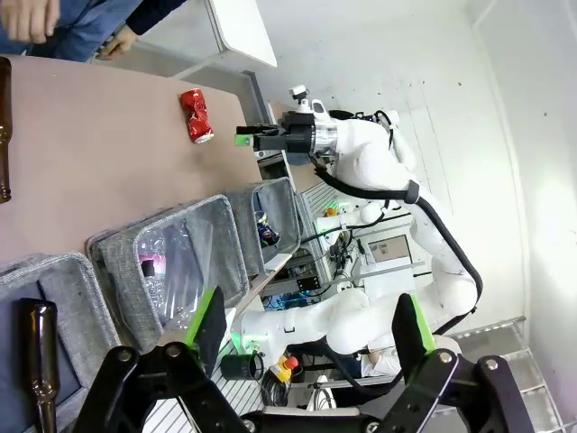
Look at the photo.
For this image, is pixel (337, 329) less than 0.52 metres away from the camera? No.
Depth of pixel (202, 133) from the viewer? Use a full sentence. The depth at pixel (202, 133) is 0.745 metres.
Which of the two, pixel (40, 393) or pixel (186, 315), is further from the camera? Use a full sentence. Of pixel (40, 393) and pixel (186, 315), the one farther from the camera is pixel (186, 315).
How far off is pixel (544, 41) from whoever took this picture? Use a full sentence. Pixel (544, 41) lies at roughly 1.738 metres from the camera.
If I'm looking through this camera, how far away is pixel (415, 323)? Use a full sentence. Along the camera's viewing axis, pixel (415, 323) is 0.116 metres out.
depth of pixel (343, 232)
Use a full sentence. From where the picture was taken, pixel (343, 232) is about 2.241 metres away.
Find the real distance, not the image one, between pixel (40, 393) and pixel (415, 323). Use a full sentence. The distance of pixel (40, 393) from pixel (415, 323) is about 0.395 metres.
